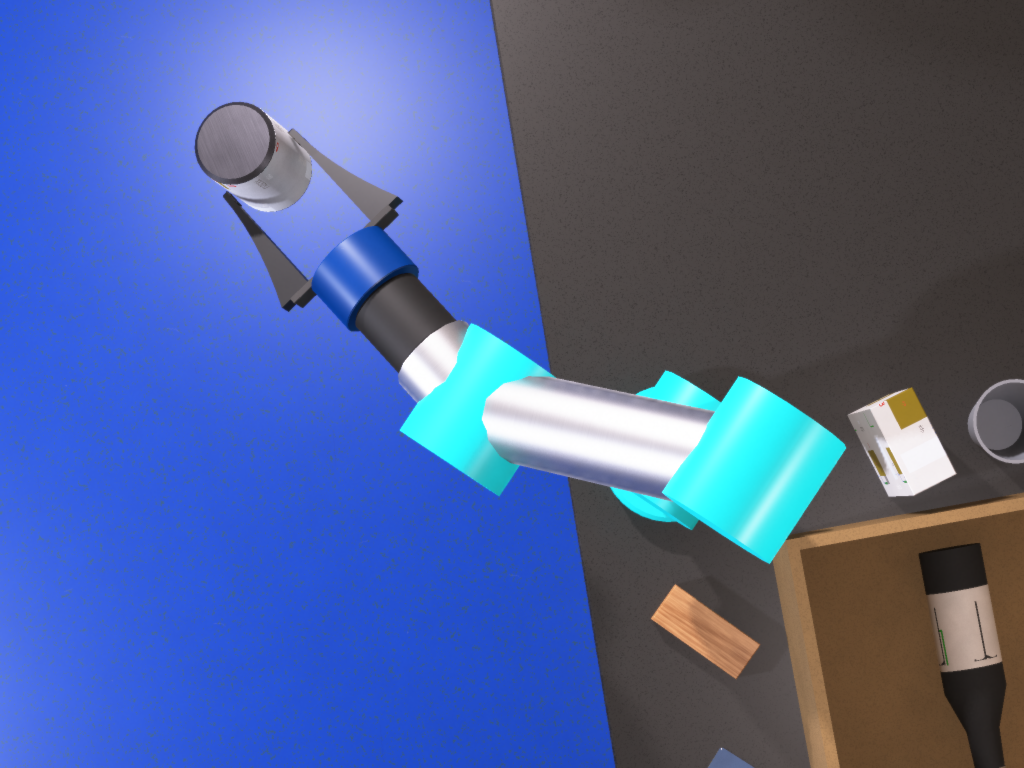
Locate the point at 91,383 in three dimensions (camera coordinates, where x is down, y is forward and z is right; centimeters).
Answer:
(-0.1, 371.3, -54.9)

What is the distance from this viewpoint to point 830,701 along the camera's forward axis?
2768mm

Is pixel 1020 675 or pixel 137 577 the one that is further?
pixel 137 577

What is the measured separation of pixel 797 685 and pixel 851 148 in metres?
0.528

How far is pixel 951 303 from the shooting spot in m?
2.789

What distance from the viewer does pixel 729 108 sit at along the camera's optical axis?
9.176 feet

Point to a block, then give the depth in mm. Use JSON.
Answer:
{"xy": [705, 631], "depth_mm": 2753}

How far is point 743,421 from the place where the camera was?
2197 millimetres

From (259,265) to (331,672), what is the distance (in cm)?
53.9

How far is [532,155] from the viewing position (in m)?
2.794

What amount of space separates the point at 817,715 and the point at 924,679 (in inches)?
8.04

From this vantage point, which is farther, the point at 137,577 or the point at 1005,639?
the point at 137,577

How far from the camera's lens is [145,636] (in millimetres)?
3698

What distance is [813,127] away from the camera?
2.796 metres

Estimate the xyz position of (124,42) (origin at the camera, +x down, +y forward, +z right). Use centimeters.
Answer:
(-44.8, 373.3, -50.8)

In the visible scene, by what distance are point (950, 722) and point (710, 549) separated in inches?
11.30

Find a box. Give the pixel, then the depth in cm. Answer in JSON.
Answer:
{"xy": [902, 444], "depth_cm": 260.8}

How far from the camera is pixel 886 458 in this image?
266.4 cm

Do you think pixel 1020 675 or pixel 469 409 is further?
pixel 1020 675
